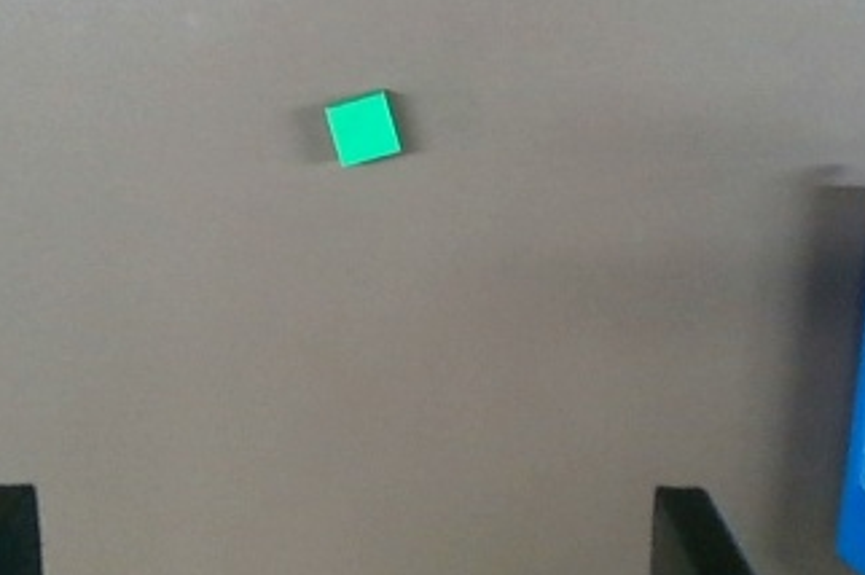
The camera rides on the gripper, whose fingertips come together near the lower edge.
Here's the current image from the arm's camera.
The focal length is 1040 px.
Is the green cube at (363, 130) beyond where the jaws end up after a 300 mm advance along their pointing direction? Yes
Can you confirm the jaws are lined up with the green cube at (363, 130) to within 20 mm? No
